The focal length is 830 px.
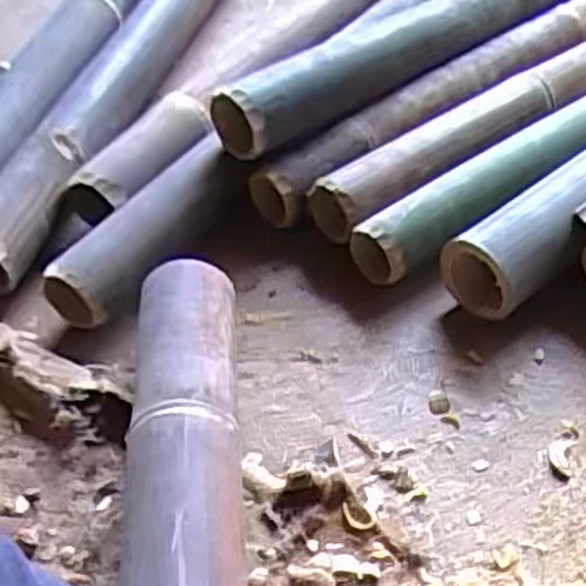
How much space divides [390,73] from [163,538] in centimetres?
51.2

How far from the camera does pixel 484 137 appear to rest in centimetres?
79.7

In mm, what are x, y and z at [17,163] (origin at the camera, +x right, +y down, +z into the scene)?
(-222, -100, 778)

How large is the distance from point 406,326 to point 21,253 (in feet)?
1.015

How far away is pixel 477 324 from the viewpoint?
700mm

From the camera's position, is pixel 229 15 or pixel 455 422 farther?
pixel 229 15

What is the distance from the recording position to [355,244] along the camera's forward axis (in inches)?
28.38

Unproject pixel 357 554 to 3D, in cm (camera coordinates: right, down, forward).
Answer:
(4.2, 17.8, 54.9)

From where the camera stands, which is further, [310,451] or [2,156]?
[2,156]

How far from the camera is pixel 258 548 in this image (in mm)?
557

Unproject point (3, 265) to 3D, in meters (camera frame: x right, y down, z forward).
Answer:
(-0.220, -0.016, 0.716)

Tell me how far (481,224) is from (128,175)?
31.0 cm

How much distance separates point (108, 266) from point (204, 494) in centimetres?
27.3

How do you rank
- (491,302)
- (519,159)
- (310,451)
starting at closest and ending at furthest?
(310,451), (491,302), (519,159)

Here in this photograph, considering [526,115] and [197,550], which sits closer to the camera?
[197,550]

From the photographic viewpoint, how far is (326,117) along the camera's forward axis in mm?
789

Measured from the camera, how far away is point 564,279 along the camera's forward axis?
697mm

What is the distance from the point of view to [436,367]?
0.669 meters

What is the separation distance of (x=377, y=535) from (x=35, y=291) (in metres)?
0.340

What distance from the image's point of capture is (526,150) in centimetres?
78.2

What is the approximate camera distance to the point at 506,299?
66.7cm

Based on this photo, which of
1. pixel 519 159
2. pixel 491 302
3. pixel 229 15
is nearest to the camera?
pixel 491 302

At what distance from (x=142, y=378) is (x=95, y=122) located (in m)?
0.353
